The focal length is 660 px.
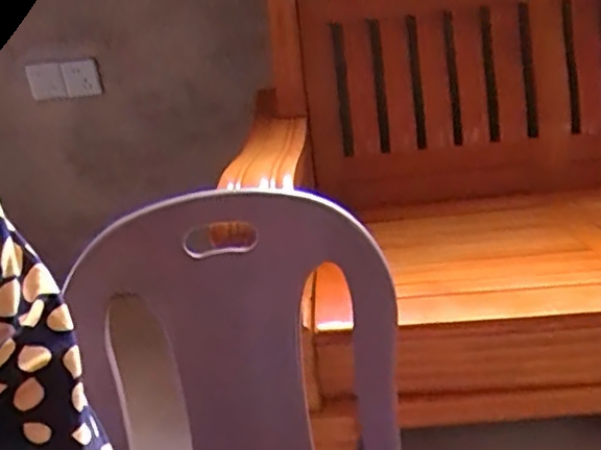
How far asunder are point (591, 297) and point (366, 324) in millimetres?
525

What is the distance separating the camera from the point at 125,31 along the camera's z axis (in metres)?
1.569

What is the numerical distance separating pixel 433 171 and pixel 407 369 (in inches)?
23.94

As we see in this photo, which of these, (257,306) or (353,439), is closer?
(257,306)

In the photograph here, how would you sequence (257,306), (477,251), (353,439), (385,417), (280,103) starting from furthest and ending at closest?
(280,103), (477,251), (353,439), (257,306), (385,417)

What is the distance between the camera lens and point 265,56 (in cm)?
147.4

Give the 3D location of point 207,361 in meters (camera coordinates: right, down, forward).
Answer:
(-0.114, 0.168, 0.817)

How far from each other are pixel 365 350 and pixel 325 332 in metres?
0.351

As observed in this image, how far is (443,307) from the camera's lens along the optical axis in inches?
42.86

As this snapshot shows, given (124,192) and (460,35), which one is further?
(124,192)

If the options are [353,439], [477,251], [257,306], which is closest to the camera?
[257,306]

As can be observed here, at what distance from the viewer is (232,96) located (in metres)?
1.543

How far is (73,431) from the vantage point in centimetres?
29.5

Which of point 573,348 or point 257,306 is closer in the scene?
point 257,306

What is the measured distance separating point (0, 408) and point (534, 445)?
1.047 metres

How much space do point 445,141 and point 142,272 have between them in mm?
886

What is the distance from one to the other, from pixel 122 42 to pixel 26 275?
1386 millimetres

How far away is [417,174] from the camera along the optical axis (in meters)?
1.577

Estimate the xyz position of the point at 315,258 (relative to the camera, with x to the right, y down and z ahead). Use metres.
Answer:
(0.017, 0.037, 0.734)

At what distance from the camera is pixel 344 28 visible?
1483 mm

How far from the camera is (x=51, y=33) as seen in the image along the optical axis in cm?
158.2

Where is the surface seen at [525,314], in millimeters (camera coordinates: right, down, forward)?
(352, 140, 1039)

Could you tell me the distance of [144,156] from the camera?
1636 millimetres
